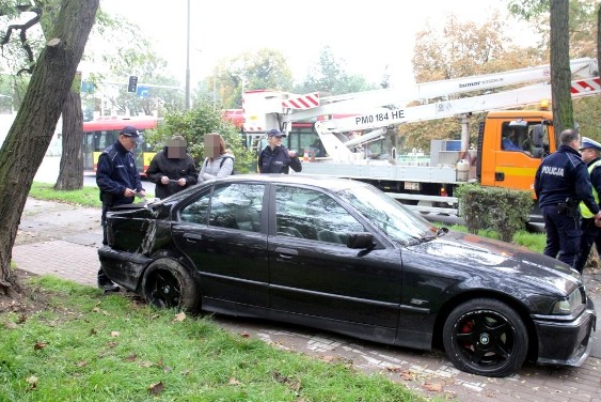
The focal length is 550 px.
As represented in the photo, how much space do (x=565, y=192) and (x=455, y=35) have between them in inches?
820

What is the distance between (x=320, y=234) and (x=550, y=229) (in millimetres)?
3144

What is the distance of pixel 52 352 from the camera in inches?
153

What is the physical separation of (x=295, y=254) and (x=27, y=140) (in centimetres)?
268

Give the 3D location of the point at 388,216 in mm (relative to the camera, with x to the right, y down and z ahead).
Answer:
(759, 134, 4821)

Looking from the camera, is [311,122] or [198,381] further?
[311,122]

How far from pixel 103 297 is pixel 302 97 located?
32.3 ft

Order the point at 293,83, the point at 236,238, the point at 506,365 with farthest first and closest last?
the point at 293,83 → the point at 236,238 → the point at 506,365

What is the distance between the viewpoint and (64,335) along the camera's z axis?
421 centimetres

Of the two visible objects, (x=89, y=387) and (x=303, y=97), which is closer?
(x=89, y=387)

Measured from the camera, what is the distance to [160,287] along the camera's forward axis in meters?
5.37

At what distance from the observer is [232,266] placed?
4971 mm

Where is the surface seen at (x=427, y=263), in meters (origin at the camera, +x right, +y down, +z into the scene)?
(0.97, 0.48, 4.25)

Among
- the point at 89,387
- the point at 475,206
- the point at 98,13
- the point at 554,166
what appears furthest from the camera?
the point at 98,13

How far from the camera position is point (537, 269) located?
427 centimetres

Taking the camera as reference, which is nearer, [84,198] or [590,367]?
[590,367]

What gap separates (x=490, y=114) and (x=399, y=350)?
7.74 m

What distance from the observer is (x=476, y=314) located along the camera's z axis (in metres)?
4.11

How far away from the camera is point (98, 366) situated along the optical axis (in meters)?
3.67

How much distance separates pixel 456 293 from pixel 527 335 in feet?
1.86

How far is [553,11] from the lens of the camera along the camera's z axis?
759cm

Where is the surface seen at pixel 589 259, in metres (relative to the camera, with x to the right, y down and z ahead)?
(3.88, 0.78, 7.51)

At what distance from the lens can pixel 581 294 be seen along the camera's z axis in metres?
4.32
